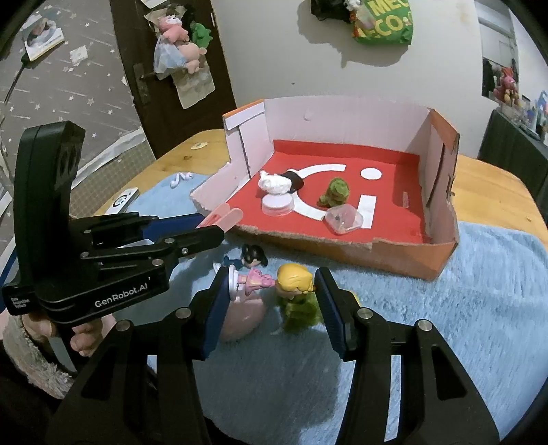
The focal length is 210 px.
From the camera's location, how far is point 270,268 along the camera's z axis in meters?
0.21

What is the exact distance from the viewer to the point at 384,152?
0.947 ft

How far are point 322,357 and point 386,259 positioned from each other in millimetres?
93

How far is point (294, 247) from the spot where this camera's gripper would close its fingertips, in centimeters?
8.0

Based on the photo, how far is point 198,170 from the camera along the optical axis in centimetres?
42.7

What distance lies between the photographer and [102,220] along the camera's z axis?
5.48 inches

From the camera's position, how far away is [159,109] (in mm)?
1005

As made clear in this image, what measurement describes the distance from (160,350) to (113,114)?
1.17 meters

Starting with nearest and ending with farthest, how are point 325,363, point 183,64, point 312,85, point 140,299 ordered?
point 140,299
point 325,363
point 183,64
point 312,85

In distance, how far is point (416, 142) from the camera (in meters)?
0.25

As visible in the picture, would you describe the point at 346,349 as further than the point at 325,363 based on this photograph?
No

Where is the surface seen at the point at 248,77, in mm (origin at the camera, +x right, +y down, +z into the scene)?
(-173, -1052, 1321)

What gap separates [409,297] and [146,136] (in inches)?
51.26

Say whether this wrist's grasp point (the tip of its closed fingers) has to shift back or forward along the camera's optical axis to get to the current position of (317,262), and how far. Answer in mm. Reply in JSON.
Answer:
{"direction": "forward", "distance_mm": 69}

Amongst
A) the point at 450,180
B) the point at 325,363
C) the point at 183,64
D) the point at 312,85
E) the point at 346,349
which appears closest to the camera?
the point at 346,349

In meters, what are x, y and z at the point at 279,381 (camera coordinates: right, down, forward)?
(0.006, 0.123, 0.124)

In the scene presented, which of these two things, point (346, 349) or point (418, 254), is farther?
point (418, 254)

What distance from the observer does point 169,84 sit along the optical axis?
3.280 feet

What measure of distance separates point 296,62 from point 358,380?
1487mm

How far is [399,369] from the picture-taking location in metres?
0.11

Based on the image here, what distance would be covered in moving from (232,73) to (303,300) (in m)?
1.73

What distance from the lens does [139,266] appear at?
97 millimetres

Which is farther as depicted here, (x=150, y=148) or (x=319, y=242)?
(x=150, y=148)

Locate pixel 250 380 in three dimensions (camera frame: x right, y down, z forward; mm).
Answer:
(-16, 125, 128)

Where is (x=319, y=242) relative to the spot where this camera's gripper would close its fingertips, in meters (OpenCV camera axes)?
(0.034, -0.019, 0.025)

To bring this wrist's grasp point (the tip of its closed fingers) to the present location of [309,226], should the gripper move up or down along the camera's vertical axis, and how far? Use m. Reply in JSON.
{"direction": "up", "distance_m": 0.028}

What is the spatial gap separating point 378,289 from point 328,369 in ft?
0.27
